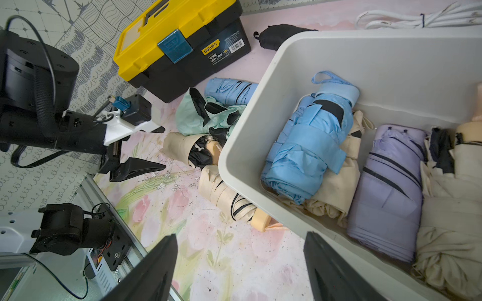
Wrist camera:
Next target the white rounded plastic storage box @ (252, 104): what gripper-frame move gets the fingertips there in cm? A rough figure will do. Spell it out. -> two centimetres right, then four centimetres up, then sixteen centimetres forward
